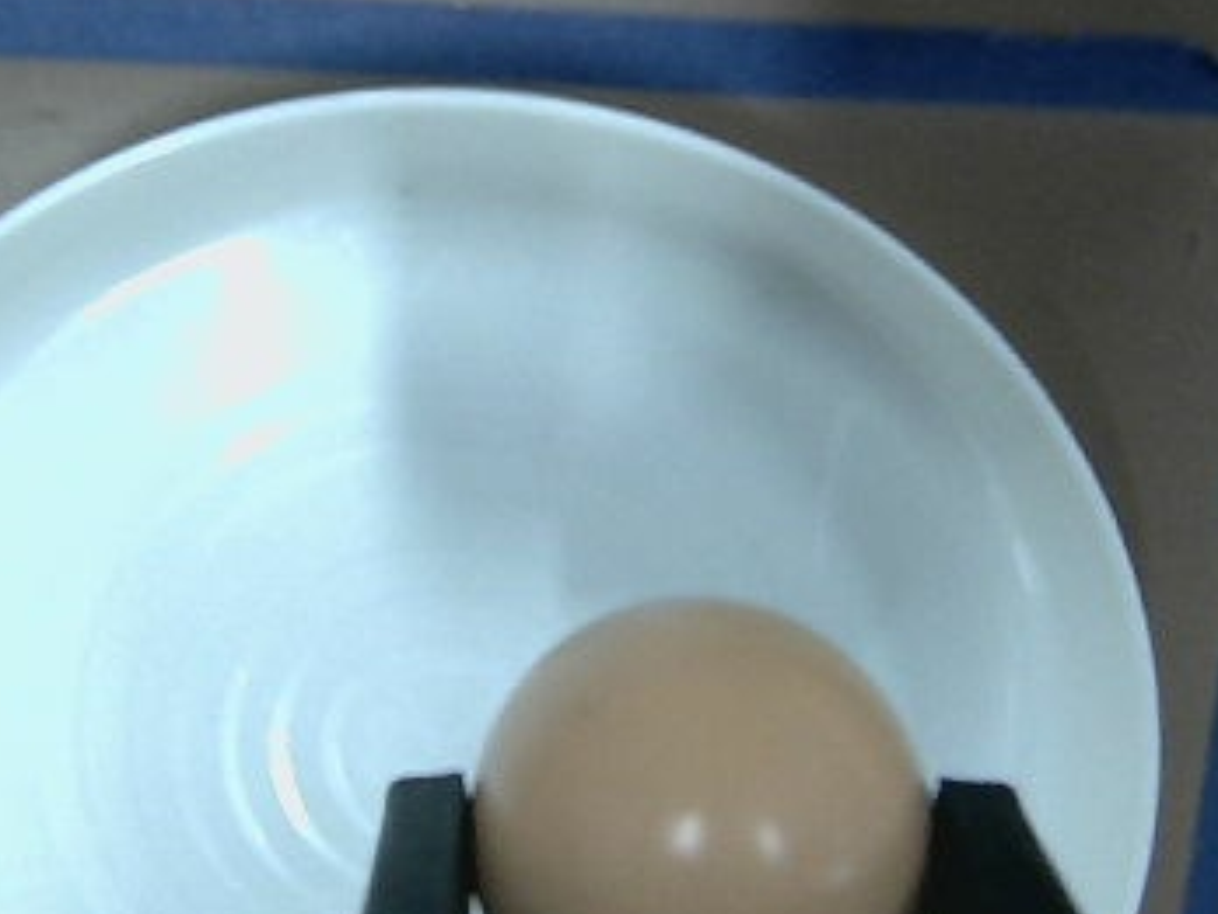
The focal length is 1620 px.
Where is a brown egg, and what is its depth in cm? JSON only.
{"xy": [698, 786], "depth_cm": 13.4}
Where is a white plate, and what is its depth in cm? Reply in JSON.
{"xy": [176, 534], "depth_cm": 21.4}
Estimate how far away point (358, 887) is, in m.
0.23
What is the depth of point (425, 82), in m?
0.21
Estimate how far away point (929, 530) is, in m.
0.21
